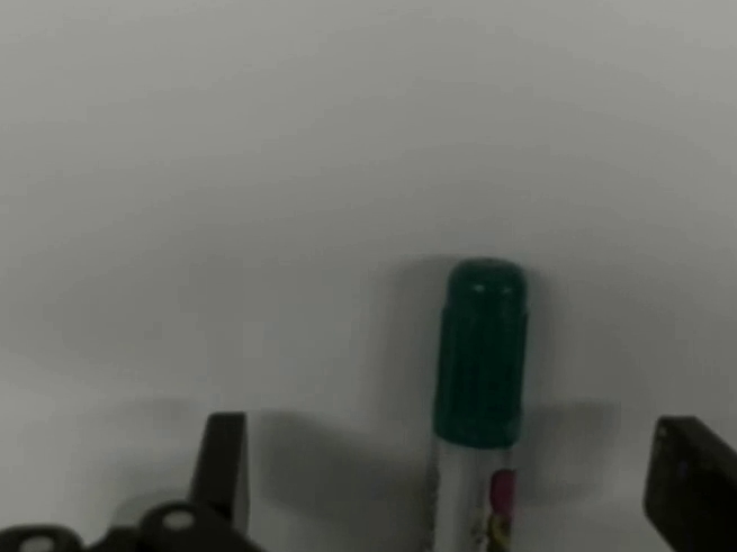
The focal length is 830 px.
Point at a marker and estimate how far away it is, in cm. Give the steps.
Position in the image: (484, 313)
Edge pixels: (434, 442), (511, 448)
Size in the image = √((511 − 434)² + (448 − 442)²) = 77 px
Real size ≈ 1.4 cm
Depth = focal length × real size / size in the image = 830 × 1.4 / 77 = 15.1 cm
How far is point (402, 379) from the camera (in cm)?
16.9
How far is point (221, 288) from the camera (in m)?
0.163
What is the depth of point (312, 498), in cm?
17.7
